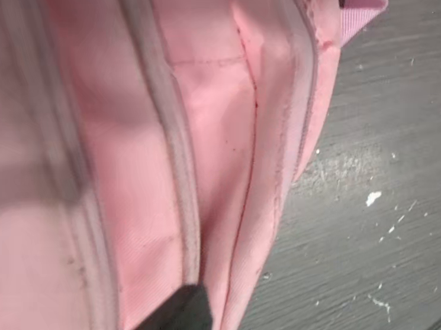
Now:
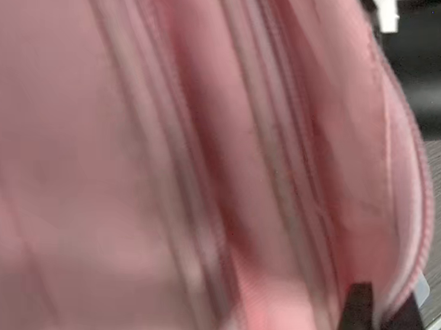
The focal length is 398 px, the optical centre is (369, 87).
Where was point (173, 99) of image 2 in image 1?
moved
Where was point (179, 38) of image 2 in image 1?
moved
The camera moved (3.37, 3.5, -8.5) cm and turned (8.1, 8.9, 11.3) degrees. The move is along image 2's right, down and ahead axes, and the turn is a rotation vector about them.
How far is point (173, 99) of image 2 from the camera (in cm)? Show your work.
Match in image 1: it moved, so can't triangulate
Depth by eye ≈ 8.7 cm
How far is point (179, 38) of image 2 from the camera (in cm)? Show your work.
Match in image 1: it moved, so can't triangulate
Depth by eye ≈ 8.7 cm
